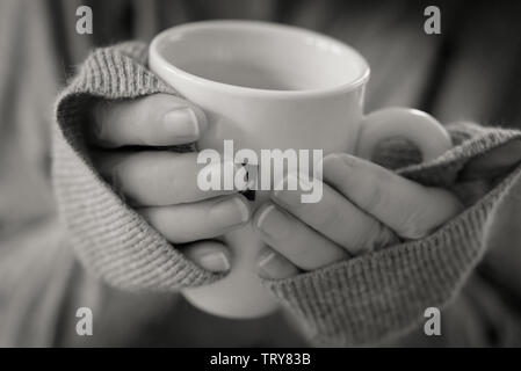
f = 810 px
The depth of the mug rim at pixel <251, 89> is 28.9cm.
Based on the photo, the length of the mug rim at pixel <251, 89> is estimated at 8.4cm.
